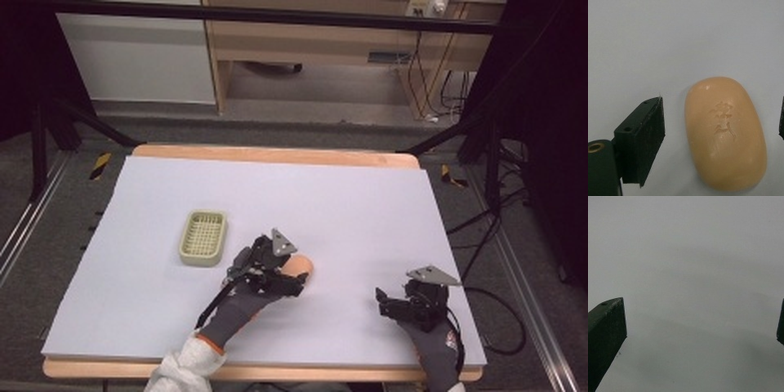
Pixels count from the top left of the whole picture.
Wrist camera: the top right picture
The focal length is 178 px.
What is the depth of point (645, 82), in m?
0.179
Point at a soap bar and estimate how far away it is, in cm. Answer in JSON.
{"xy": [726, 132], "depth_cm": 13.0}
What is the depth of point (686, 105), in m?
0.152
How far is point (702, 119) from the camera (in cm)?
13.8
